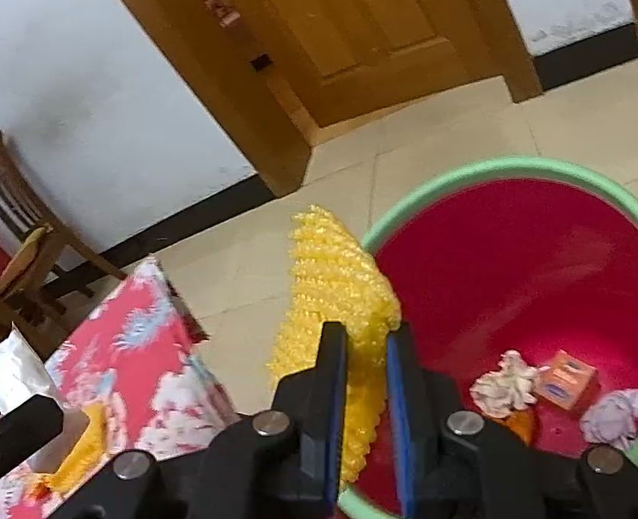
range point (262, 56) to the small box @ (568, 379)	1.73 m
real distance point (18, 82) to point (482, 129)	1.70 m
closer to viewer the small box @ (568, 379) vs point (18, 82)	The small box @ (568, 379)
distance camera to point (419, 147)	1.36 m
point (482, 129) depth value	1.24 m
